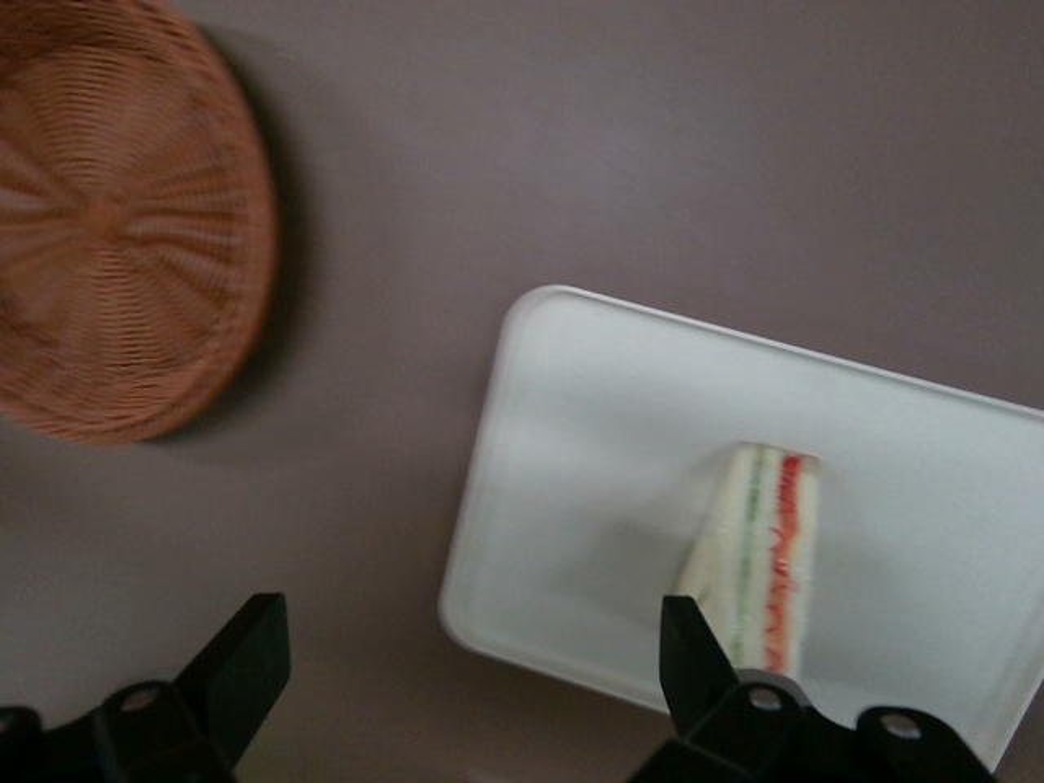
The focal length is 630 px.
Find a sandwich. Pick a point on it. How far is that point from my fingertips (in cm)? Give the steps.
Where the fingertips would meet: at (479, 602), depth: about 16.3 cm
Sandwich: at (759, 547), depth: about 35.2 cm
Ahead = object depth - fingertip depth = 35.2 - 16.3 = 18.9 cm
Right of the fingertips: about 14.2 cm
Down from the fingertips: about 3.0 cm
Straight-line distance = sqrt(ahead^2 + right^2 + down^2) = sqrt(18.9^2 + 14.2^2 + 3.0^2) = 23.8 cm
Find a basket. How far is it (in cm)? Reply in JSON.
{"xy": [115, 214], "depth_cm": 42.5}
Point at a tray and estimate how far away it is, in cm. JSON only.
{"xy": [604, 424], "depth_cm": 40.8}
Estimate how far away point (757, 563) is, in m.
0.347
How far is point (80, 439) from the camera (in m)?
0.415
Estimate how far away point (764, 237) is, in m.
0.369
